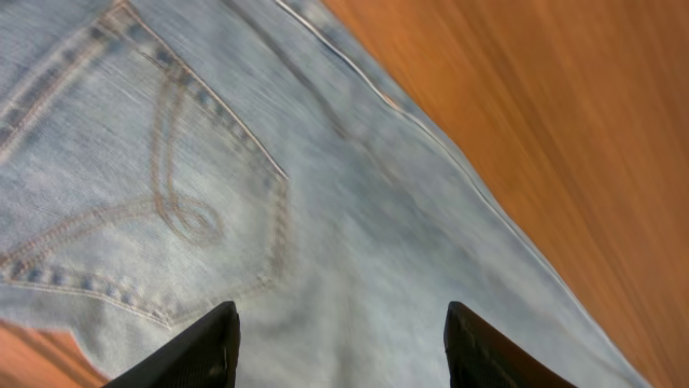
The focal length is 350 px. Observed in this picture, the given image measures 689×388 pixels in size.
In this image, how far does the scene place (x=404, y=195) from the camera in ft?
0.810

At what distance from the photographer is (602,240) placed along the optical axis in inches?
12.75

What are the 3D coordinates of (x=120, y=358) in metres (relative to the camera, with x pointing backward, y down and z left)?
(-0.199, 0.094, 0.130)

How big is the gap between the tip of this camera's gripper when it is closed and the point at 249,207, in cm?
13.3

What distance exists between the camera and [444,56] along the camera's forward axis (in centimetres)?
24.3

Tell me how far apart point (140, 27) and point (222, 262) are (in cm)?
13.6

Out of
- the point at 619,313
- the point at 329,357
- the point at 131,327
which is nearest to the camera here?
the point at 131,327

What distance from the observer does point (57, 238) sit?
18.2 centimetres

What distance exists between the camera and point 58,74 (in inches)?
6.80

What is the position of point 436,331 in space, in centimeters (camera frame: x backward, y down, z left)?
(-27.2, 10.7, -7.1)

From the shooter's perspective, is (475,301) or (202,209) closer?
(202,209)

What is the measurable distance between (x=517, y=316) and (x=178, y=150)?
0.294 m

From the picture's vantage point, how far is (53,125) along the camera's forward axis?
0.175 m

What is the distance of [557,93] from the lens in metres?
0.282

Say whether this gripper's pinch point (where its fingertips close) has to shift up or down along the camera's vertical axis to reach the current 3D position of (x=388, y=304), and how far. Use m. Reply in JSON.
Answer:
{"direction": "down", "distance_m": 0.046}

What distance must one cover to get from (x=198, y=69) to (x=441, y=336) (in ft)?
0.833

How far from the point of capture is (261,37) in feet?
0.662

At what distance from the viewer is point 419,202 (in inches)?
9.91

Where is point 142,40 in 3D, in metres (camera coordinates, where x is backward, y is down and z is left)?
(-0.183, -0.082, 0.107)

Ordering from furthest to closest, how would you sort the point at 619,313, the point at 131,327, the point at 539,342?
the point at 619,313 → the point at 539,342 → the point at 131,327

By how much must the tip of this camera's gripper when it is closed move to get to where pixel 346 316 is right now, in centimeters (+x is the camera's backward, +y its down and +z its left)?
(-14.9, 5.1, -0.1)

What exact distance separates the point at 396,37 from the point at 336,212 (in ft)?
0.402

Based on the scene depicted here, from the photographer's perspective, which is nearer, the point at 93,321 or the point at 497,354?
the point at 497,354

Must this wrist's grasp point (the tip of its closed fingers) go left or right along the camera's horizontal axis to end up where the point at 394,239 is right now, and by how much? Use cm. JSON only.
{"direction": "right", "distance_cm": 3.6}

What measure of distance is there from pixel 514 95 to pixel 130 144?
0.863 ft

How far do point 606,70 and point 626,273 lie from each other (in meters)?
0.197

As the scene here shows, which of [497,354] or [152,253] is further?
[152,253]
